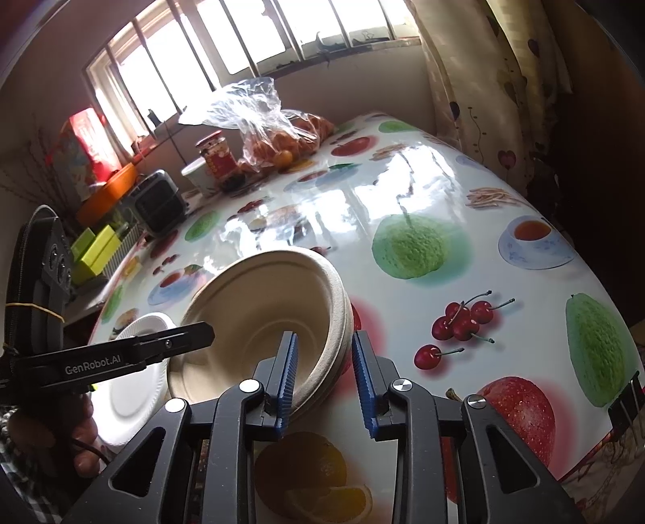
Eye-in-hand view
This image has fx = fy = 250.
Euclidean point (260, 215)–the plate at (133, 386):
0.304 meters
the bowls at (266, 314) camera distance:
0.190 meters
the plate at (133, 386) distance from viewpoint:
0.212 meters
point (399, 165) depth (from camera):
0.322 meters
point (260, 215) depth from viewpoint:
0.364 meters
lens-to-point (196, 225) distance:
0.442 meters
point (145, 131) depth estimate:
0.615 meters
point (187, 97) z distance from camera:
0.559 meters
